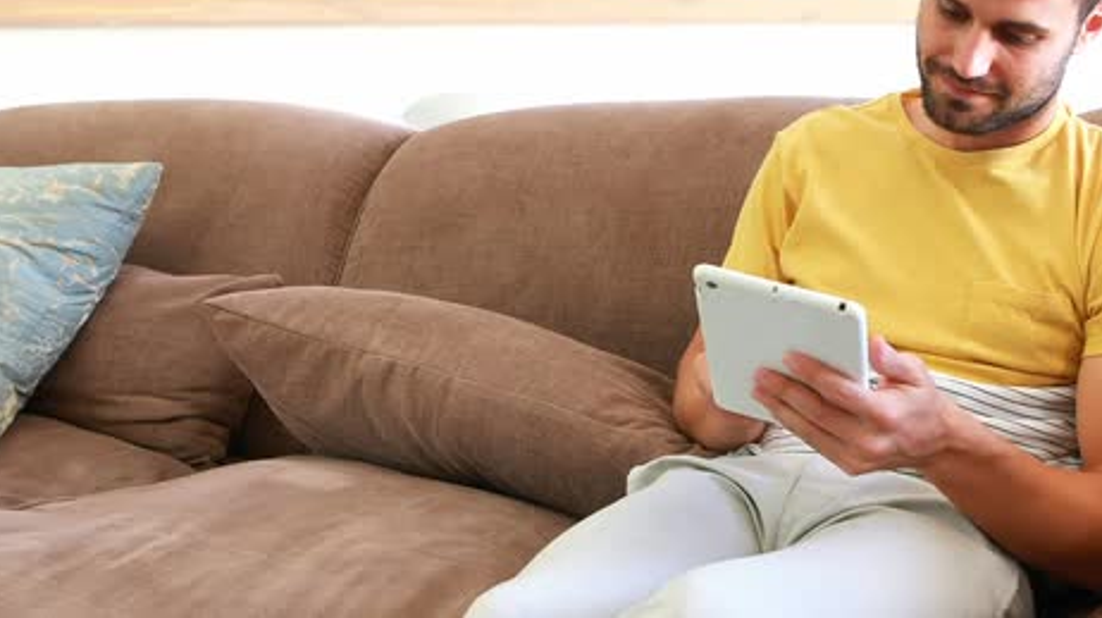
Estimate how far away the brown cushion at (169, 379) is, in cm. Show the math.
Edges: (64, 351), (246, 414)
Real size ≈ 25.5 cm
Size in the image = √((246 − 64)² + (414 − 351)²) = 193 px
Focal length ≈ 1640 px
Distance = focal length × real size / size in the image = 1640 × 25.5 / 193 = 216.7 cm
